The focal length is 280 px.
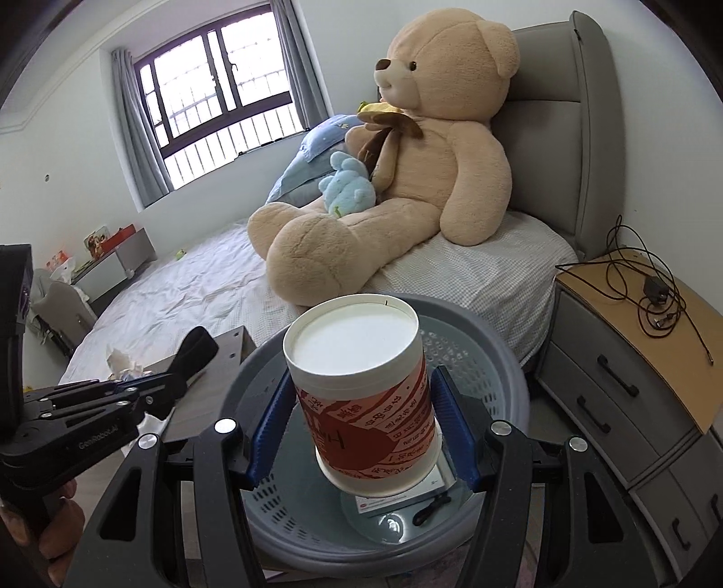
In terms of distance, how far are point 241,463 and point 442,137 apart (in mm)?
783

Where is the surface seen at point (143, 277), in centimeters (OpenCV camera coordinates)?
(-133.8, -19.0, 129.4)

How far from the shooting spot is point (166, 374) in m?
0.152

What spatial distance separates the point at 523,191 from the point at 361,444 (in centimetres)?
81.2

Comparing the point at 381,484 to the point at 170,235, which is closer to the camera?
the point at 381,484

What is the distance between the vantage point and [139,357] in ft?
1.934

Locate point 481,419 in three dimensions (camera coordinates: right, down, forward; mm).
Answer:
(38, 35, 79)

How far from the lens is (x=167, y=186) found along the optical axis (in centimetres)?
154.6

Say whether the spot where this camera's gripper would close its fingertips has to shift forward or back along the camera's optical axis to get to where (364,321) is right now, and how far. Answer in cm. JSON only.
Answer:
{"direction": "back", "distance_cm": 2.2}

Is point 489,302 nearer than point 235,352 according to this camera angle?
No

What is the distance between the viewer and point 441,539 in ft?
0.341

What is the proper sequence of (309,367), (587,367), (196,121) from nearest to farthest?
(309,367), (587,367), (196,121)

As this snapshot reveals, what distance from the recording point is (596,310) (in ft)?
1.338

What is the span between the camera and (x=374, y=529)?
0.988ft

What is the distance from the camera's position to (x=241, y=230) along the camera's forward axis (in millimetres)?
1350

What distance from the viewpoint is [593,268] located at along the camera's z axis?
49.2 cm

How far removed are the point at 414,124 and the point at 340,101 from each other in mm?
1175

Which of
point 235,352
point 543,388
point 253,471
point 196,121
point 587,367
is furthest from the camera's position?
point 196,121

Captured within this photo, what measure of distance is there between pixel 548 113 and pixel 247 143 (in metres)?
2.350

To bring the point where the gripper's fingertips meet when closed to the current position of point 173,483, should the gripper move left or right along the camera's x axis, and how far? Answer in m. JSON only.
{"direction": "left", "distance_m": 0.058}

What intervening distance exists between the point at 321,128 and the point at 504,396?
120.9 centimetres

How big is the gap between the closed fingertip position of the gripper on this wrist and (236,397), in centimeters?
17.8

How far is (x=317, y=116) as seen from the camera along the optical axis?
1.583 m

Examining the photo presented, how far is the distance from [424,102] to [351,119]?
0.458 metres

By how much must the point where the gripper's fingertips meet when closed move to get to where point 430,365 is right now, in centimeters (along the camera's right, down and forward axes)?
(7.8, 3.0, 18.5)

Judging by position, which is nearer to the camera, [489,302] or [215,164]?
[489,302]

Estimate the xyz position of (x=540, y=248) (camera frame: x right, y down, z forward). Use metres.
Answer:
(0.414, -0.140, 0.542)
